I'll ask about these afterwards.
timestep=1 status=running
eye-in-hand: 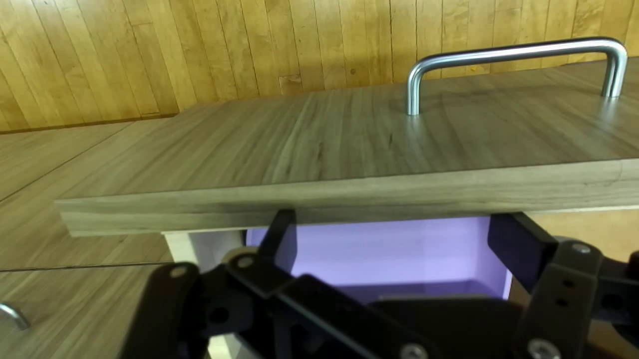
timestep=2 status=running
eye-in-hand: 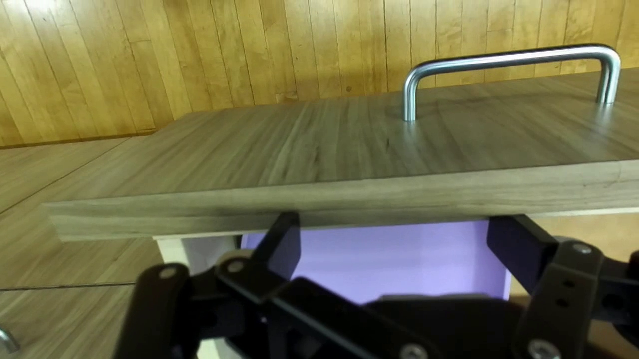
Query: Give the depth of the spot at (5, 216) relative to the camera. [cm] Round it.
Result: About 56 cm
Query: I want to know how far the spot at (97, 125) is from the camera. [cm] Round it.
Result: About 98 cm
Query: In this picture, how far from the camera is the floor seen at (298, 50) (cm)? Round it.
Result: About 86 cm
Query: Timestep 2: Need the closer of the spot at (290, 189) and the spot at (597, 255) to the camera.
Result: The spot at (597, 255)
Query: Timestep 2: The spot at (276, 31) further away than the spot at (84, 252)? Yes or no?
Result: Yes
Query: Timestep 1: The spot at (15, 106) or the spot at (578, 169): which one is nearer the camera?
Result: The spot at (578, 169)
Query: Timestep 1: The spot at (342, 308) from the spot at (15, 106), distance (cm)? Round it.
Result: About 127 cm
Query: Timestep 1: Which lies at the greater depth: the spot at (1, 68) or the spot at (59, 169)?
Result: The spot at (1, 68)
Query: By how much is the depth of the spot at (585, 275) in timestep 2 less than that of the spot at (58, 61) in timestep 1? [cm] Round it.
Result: 85 cm
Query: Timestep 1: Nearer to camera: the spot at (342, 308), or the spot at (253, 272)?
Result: The spot at (342, 308)
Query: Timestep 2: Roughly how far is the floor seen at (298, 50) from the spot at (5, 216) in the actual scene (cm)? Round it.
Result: About 64 cm
